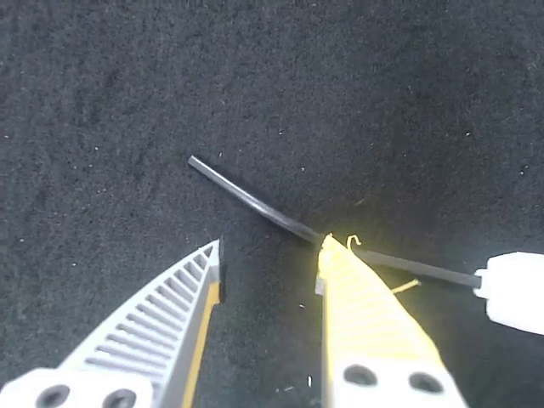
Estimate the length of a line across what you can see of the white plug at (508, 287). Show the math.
Actual size ≈ 3.0 cm
Opposite edges: (508, 253), (508, 325)
Size in pixels = 325 − 253 = 72 px
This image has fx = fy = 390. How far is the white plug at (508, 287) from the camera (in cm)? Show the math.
Distance from the camera = focal length × actual size / size in pixels = 390 × 3.0 / 72 = 16.2 cm
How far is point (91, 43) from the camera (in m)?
0.157
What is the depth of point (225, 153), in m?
0.162
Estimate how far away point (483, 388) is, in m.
0.170
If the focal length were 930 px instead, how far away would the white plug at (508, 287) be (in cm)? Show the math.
Distance from the camera = focal length × actual size / size in pixels = 930 × 3.0 / 72 = 38.8 cm
